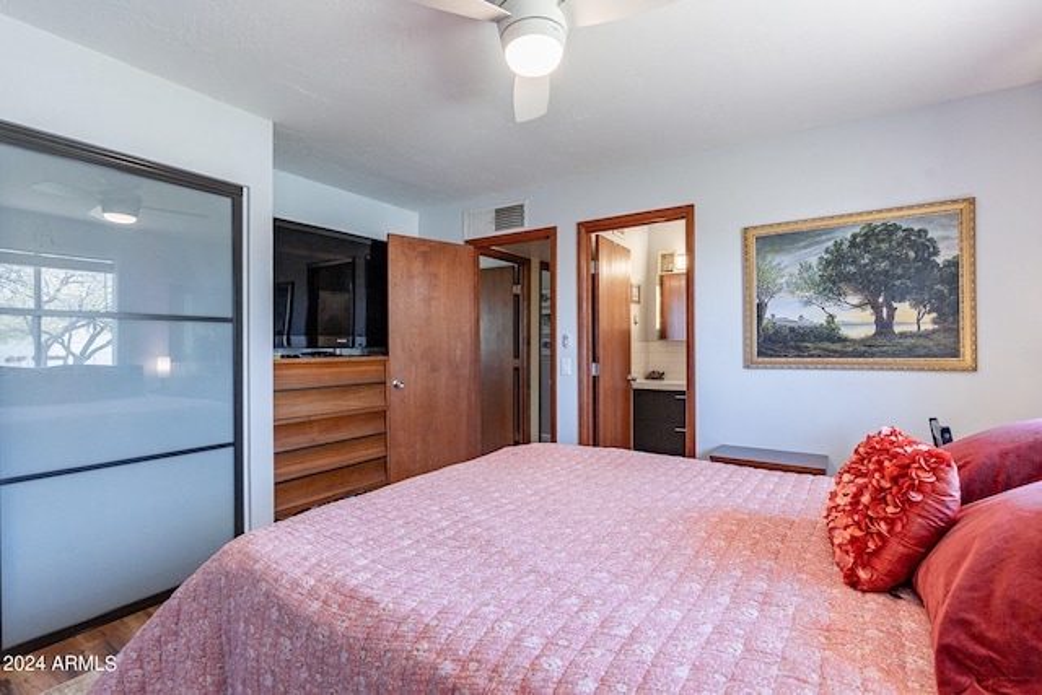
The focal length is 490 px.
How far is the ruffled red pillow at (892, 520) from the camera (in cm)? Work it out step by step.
Edge pixels: (888, 427), (888, 591)
Physical size: about 33.6 cm
Size in pixels = 591 - 427 = 164 px
Distance from the camera = focal length * physical size / size in pixels = 490 * 33.6 / 164 = 100.4 cm
